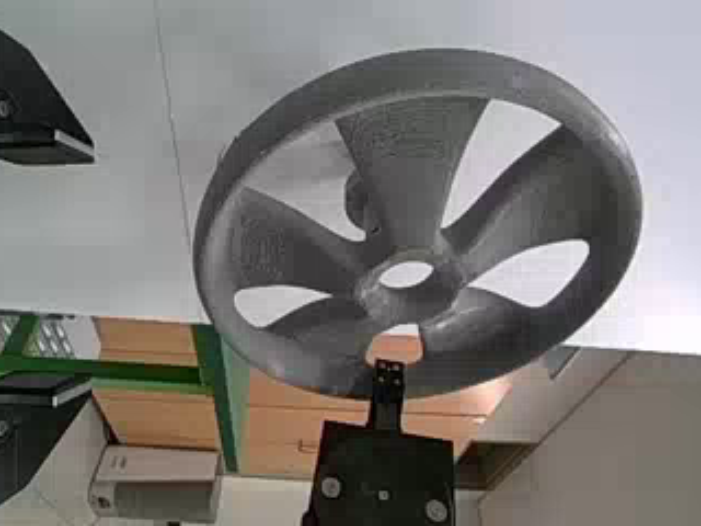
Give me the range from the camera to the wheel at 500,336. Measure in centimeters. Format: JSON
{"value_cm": 39}

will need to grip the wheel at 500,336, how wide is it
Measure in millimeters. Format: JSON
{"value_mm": 268}

